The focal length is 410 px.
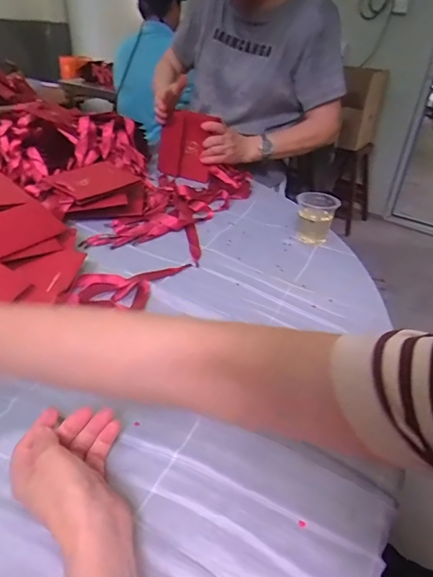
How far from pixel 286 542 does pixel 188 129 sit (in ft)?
2.671

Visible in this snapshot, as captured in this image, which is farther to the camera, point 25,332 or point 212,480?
point 212,480

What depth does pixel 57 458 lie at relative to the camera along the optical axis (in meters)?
0.277

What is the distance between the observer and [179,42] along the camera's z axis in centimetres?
105.3

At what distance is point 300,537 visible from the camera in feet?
1.019

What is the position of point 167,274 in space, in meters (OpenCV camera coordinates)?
(-0.072, -0.021, 0.602)

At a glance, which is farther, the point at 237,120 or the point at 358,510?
the point at 237,120

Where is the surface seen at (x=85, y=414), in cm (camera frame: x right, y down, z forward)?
(-11.2, 10.8, 35.0)

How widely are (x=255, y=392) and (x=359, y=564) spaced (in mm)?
154

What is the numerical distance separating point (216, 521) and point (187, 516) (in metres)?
0.023

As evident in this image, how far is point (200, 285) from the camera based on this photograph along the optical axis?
0.583 metres

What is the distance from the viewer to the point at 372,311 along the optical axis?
0.560 metres

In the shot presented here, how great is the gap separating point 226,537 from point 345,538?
0.090 m

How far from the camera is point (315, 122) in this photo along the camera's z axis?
3.323 feet

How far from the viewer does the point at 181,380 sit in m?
0.278

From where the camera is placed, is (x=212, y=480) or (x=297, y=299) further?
(x=297, y=299)

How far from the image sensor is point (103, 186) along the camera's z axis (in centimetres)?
75.6

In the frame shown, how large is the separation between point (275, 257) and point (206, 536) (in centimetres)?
44.4

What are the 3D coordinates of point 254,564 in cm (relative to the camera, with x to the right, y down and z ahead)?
(2.7, 19.8, 29.5)

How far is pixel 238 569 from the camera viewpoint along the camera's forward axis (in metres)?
0.292

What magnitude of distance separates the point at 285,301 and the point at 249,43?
67.6cm

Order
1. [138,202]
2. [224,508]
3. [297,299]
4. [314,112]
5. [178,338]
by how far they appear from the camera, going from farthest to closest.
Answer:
[314,112]
[138,202]
[297,299]
[224,508]
[178,338]

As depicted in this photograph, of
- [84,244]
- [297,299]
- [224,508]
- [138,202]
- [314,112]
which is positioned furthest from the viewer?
[314,112]
